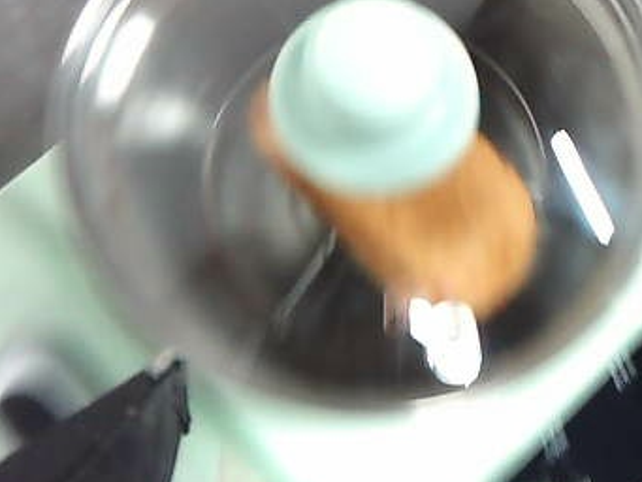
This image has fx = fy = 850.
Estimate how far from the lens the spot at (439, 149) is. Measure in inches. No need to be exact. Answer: Around 8 inches
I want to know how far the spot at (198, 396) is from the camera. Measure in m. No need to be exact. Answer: Around 0.29 metres
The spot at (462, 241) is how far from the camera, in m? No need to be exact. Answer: Around 0.22 metres
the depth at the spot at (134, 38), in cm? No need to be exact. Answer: Around 24 centimetres
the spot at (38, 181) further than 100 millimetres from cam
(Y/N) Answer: Y
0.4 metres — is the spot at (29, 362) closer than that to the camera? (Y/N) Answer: Y
